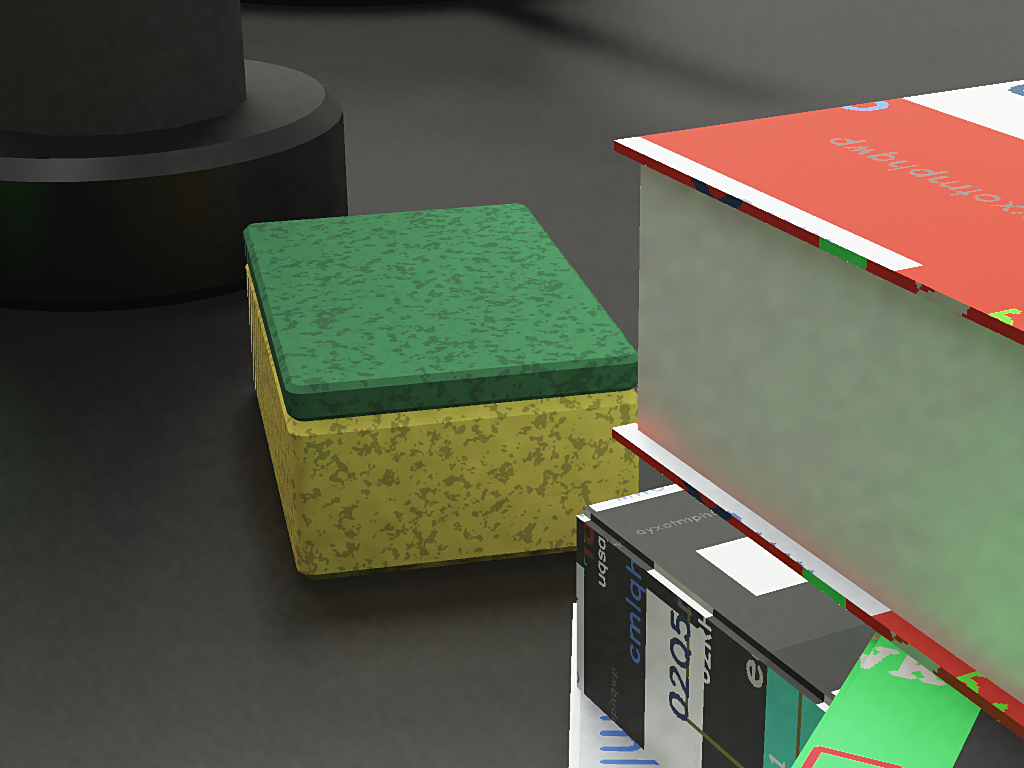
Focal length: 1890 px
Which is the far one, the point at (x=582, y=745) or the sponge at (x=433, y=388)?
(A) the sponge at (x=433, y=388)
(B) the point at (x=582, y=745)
(A)
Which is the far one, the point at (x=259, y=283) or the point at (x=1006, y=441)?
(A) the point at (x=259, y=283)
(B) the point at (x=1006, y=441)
(A)
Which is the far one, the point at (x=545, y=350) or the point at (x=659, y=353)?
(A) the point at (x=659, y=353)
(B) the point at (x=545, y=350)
(B)
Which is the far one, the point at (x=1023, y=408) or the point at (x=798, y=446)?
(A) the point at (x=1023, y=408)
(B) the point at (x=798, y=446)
(B)
